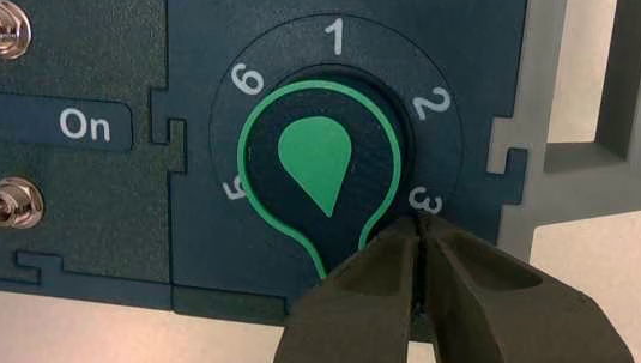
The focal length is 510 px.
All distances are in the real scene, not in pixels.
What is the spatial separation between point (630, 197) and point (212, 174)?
4.81 inches

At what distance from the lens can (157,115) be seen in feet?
0.517

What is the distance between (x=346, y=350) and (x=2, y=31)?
0.141m

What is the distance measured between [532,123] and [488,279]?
62mm

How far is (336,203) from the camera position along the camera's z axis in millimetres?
131

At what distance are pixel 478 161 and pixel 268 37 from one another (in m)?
0.069

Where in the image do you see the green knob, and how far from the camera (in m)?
(316, 155), 0.128 m

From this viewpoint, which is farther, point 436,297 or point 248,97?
point 248,97

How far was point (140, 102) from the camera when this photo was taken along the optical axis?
0.158m

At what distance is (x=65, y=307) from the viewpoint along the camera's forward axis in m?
0.297

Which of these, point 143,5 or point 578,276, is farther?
point 578,276

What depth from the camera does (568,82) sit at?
21.2 centimetres

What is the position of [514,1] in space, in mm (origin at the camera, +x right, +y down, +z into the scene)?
(52, -48, 127)

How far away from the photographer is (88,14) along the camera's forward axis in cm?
15.3

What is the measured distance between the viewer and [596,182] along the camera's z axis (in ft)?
0.445

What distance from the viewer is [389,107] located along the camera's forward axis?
0.446ft

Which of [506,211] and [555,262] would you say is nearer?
[506,211]

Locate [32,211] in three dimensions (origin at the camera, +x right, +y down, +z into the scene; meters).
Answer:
(-0.089, 0.009, 0.174)
